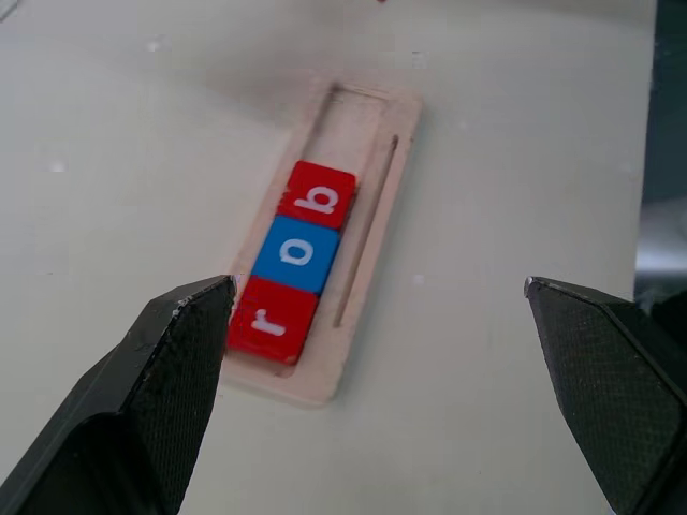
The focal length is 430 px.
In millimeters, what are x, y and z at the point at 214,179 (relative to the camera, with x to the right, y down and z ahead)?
(-64, -39, 210)

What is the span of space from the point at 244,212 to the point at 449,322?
107 millimetres

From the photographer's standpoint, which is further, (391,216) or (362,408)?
(391,216)

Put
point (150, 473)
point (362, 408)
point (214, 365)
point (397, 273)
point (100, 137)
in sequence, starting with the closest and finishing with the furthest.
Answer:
1. point (150, 473)
2. point (214, 365)
3. point (362, 408)
4. point (397, 273)
5. point (100, 137)

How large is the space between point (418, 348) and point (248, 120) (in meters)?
0.146

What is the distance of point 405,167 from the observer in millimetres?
214

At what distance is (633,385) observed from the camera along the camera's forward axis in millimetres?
66

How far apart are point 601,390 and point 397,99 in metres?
0.190

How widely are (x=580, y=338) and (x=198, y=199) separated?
0.579 feet

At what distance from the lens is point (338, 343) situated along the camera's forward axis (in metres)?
0.174

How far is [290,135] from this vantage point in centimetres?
22.1

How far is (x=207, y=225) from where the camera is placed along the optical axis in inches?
7.87

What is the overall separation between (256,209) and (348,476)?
0.404 feet

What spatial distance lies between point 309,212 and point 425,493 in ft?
0.401

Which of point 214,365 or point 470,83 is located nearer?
point 214,365

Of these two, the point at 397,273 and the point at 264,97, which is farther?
the point at 264,97

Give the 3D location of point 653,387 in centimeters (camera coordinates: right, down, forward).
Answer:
(4.6, 1.9, 6.2)

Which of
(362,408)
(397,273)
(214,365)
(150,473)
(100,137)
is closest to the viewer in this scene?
(150,473)

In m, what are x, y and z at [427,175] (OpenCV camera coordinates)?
(0.043, -0.042, 0.212)

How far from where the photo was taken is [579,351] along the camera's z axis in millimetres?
81

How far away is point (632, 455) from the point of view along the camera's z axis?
2.61 inches

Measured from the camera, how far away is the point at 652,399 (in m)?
0.062

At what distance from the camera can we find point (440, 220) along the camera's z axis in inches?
7.95
